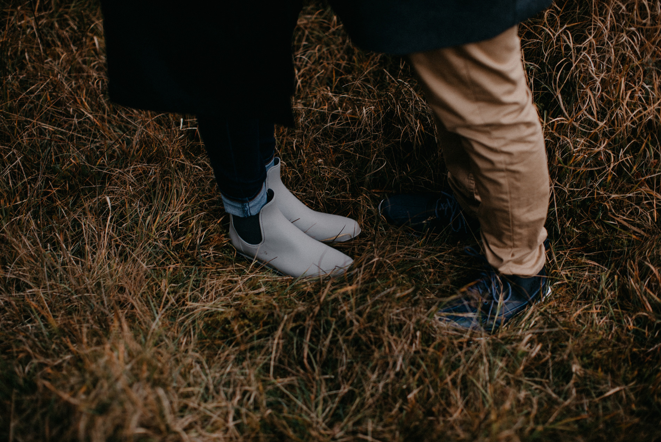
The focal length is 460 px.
Is the navy blue sneaker located at (493, 300) more than 200 millimetres in width? (yes/no)
Answer:
No
What depth does the camera see the navy blue sneaker located at (493, 300) at, in millimeters?
Answer:
933 millimetres.
Set the gripper width for the cream chelsea boot located at (289, 246): how wide is it, in millimeters?
Answer:
Around 104 millimetres across.
Report the longest visible dimension of the cream chelsea boot located at (289, 246). I need it in millimeters.
Answer:
I'd put the cream chelsea boot located at (289, 246) at 282 millimetres.
Estimate the distance from the camera to the tan khaki chino pants. I need it in millimeters.
Answer:
743 millimetres or so.
